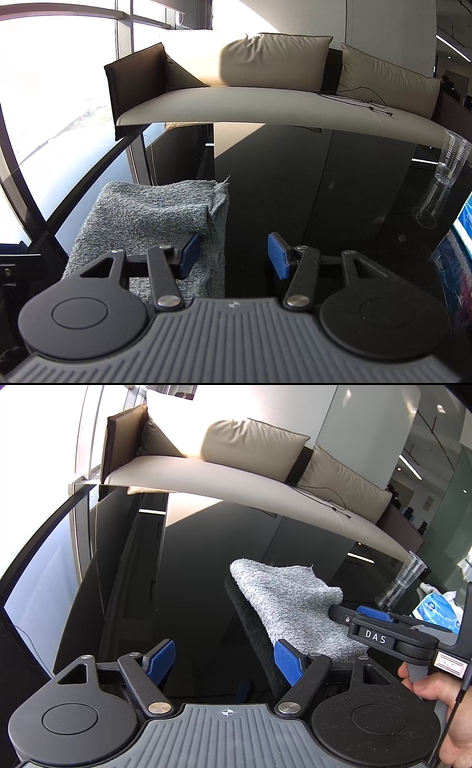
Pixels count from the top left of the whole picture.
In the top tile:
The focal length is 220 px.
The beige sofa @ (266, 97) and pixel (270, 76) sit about 33.2 centimetres from each other.
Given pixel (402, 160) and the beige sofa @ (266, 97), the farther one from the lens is the beige sofa @ (266, 97).
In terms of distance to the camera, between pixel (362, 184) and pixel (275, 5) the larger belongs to pixel (275, 5).
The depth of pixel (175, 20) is 272.0 centimetres.
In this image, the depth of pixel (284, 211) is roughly 22.3 centimetres.
